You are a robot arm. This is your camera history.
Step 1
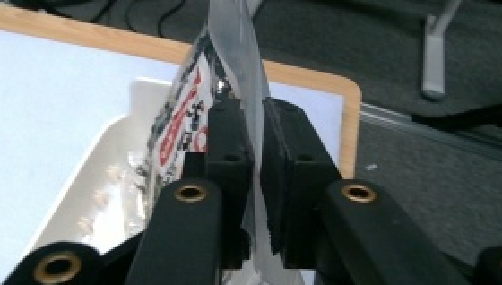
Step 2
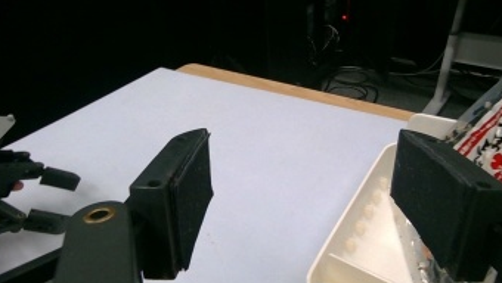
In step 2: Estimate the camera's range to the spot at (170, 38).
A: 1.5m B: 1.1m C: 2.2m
A
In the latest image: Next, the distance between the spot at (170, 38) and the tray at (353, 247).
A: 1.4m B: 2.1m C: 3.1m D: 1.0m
A
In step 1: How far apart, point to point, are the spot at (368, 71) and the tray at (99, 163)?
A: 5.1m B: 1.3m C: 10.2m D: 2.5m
B
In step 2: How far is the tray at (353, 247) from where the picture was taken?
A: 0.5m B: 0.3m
B
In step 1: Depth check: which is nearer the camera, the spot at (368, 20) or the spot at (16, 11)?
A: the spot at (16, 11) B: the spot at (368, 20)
A
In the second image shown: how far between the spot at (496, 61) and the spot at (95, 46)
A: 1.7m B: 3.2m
A
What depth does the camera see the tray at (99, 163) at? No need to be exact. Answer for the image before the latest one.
0.3m.
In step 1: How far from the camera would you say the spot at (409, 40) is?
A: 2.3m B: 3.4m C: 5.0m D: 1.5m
D
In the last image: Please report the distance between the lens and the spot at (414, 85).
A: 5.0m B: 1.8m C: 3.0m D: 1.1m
B
